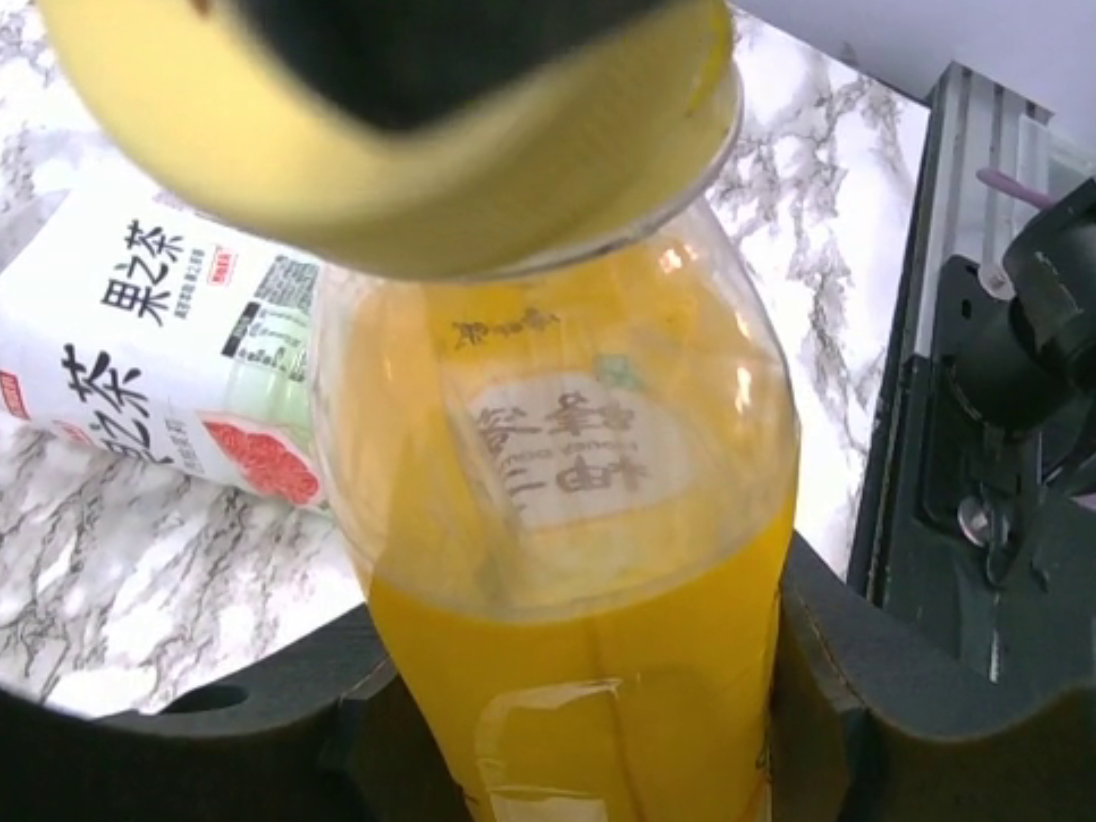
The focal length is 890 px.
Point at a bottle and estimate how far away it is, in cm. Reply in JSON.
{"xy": [557, 441], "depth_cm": 7.3}
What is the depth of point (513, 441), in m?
0.073
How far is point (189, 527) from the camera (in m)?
0.337
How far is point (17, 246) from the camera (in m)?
0.361
